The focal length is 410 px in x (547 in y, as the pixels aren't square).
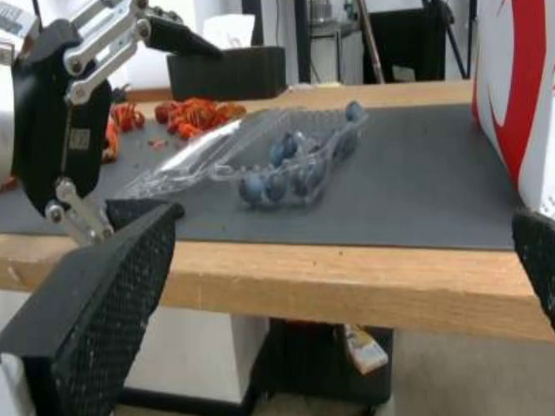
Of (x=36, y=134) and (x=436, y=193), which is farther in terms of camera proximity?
(x=436, y=193)

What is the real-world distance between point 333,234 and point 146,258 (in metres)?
0.189

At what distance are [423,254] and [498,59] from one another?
155 mm

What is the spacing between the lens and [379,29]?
8.726 feet

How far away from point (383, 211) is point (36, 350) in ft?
0.849

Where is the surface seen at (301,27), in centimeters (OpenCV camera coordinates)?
(9.1, -50.1, 149.3)

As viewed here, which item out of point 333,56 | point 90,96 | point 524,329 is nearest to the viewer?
point 524,329

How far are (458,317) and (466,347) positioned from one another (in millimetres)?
1310

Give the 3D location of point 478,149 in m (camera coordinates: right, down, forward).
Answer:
(0.203, -0.044, 0.393)

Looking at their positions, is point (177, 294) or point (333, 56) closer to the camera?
point (177, 294)

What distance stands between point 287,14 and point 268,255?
124.0 centimetres

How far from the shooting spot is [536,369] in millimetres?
1234

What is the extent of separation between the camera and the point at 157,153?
1.718 ft

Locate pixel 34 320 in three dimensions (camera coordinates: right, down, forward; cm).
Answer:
(-4.5, 1.6, 7.8)

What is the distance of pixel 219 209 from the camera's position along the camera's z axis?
0.340 metres

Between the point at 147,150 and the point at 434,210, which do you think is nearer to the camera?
the point at 434,210

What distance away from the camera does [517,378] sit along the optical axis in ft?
4.004

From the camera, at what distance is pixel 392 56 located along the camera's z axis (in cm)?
263.4

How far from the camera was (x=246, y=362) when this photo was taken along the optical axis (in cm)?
125.4

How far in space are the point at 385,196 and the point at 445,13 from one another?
191.3cm

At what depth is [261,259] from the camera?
0.868ft

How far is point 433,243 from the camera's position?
0.248 meters

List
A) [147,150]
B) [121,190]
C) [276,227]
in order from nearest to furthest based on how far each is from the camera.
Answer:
[276,227], [121,190], [147,150]
